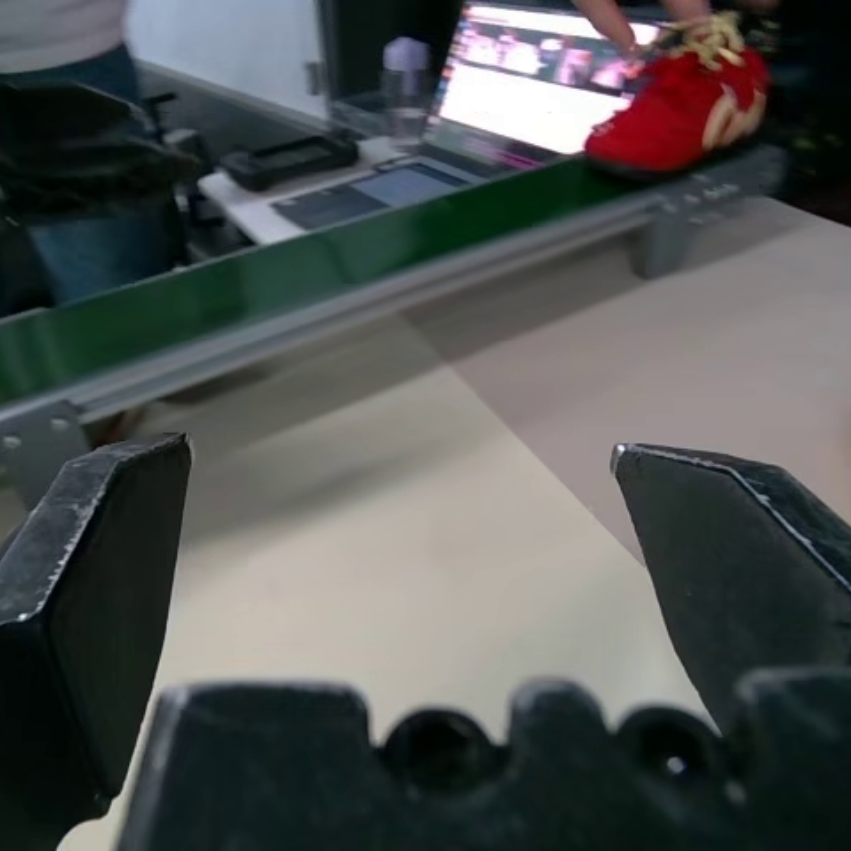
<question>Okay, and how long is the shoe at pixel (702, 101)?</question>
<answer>12.2 centimeters</answer>
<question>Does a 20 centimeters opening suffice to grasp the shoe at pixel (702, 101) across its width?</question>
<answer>yes</answer>
